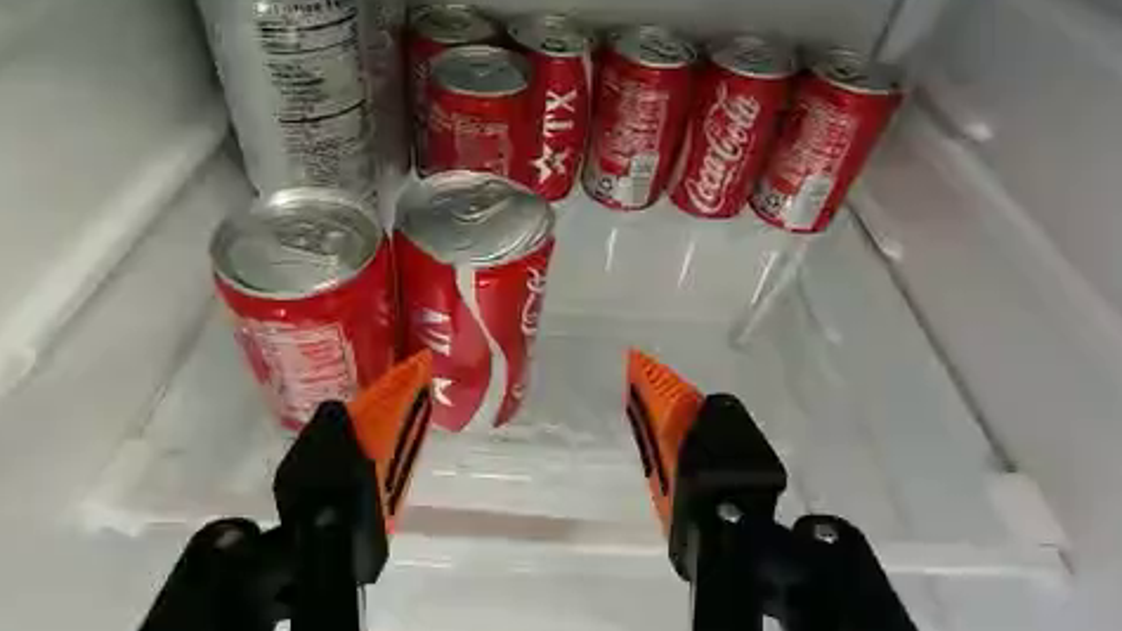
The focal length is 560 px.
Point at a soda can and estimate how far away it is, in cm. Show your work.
Pixel: (473, 237)
Edges: (401, 295), (542, 308)
Size in pixels = √((542 − 401)² + (308 − 295)²) = 142 px
Real size ≈ 5.5 cm
Distance from the camera = focal length × real size ÷ size in pixels = 560 × 5.5 ÷ 142 = 21.7 cm
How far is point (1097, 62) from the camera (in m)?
0.23
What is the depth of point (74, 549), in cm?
20.7
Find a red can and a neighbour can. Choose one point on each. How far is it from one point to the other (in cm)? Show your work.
Red can: at (641, 102), depth ≈ 32.2 cm
Neighbour can: at (740, 98), depth ≈ 31.6 cm
Gap across the image ≈ 5.5 cm
Depth gap = 32.2 − 31.6 = 0.6 cm
Total distance = √(gap across the image² + depth gap²) = √(5.5² + 0.6²) = 5.5 cm
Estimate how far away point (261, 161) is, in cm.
26.7
